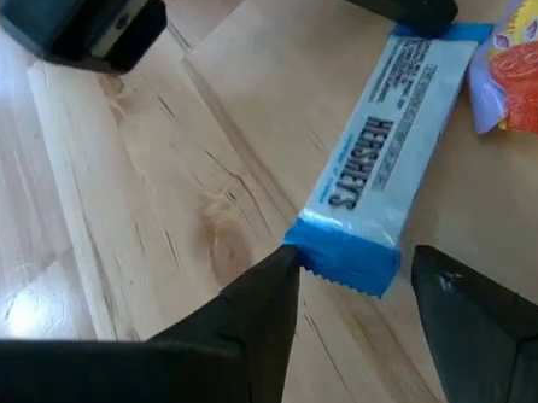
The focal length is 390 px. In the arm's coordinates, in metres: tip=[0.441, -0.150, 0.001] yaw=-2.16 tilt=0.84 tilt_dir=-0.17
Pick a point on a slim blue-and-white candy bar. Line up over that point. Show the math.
Slim blue-and-white candy bar: at (349, 226)
Where the gripper would land: (361, 265)
Error right in the picture ≈ 0.000 m
Error up in the picture ≈ 0.009 m
Picture right, in the arm's axes = (cos(yaw), sin(yaw)) = (cos(-2.16), sin(-2.16)) = (-0.556, -0.831)
Picture up, in the arm's axes = (-sin(yaw), cos(yaw)) = (0.831, -0.556)
Move = error right × picture right + error up × picture up = 0.000 × (-0.556, -0.831) + 0.009 × (0.831, -0.556) = (0.007, -0.005) m
Target = tip + move = (0.441, -0.150) + (0.007, -0.005) = (0.448, -0.155) m
Length of the move = √(0.007² + (-0.005)²) = 0.009 m
Lined up already (within 0.02 m)? 0.009 < 0.02, so yes
